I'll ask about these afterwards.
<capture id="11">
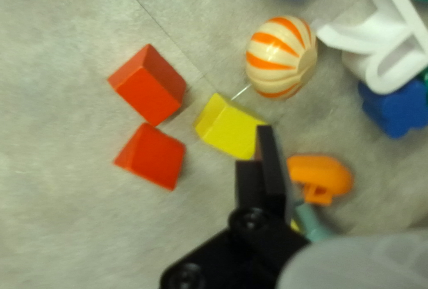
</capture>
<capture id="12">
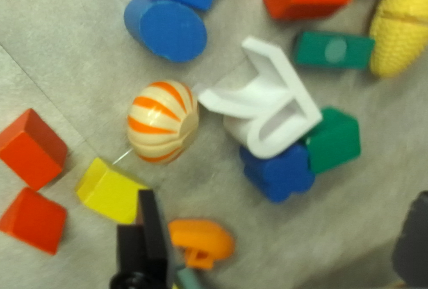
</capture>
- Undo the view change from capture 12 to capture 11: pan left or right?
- right
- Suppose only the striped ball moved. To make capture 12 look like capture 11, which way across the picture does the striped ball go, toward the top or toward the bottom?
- toward the top
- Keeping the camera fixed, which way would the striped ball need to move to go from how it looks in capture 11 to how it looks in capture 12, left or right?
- left
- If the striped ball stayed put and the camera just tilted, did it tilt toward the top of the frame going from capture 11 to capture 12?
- yes
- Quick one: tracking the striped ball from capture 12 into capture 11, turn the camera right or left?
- right
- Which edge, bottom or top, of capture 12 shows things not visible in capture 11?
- top
